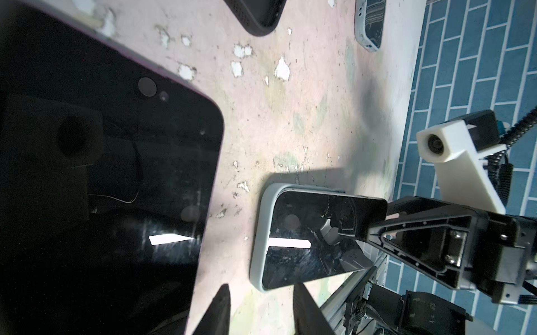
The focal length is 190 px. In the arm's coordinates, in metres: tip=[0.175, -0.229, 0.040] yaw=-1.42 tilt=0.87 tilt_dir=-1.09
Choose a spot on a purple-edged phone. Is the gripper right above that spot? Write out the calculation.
Purple-edged phone: pixel (101, 174)
Where the gripper would land: (222, 266)
Offset right in the image ~ -0.049 m
Offset up in the image ~ 0.059 m
Image right, in the arm's axes = (cos(yaw), sin(yaw)) = (cos(-1.42), sin(-1.42)) = (0.150, -0.989)
Image up, in the arm's axes = (-sin(yaw), cos(yaw)) = (0.989, 0.150)
Move = offset right * image right + offset up * image up = -0.049 * (0.150, -0.989) + 0.059 * (0.989, 0.150) = (0.051, 0.057) m
Goal = tip + move = (0.175, -0.229) + (0.051, 0.057) = (0.226, -0.172) m
Length of the move = sqrt(0.051**2 + 0.057**2) = 0.076 m
Lined up (within 0.02 m)? 0.076 >= 0.02, so no
